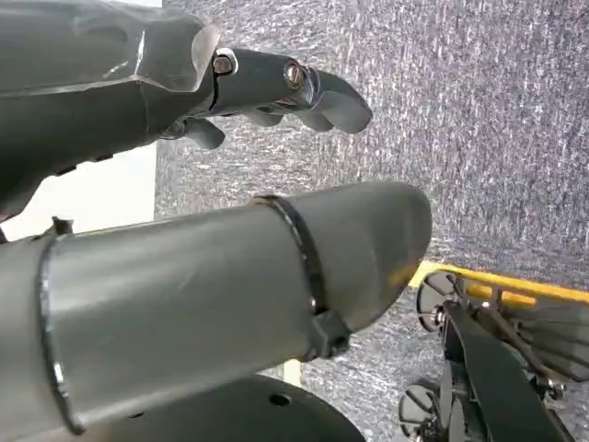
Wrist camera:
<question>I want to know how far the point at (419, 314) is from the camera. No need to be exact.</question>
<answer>57cm</answer>
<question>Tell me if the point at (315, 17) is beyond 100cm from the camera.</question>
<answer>no</answer>
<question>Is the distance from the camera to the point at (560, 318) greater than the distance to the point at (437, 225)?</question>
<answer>no</answer>
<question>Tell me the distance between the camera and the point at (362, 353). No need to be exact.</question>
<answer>66cm</answer>
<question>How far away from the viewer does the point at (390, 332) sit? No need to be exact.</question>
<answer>62cm</answer>
